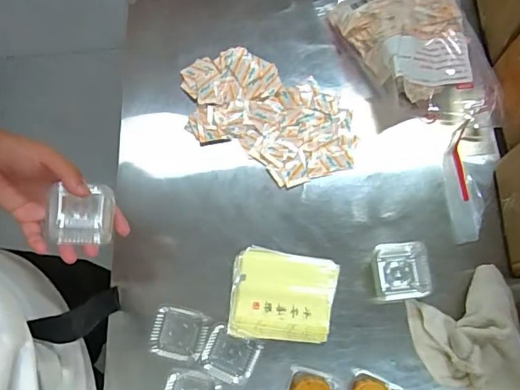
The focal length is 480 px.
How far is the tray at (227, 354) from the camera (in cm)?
58.1
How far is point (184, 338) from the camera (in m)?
0.59
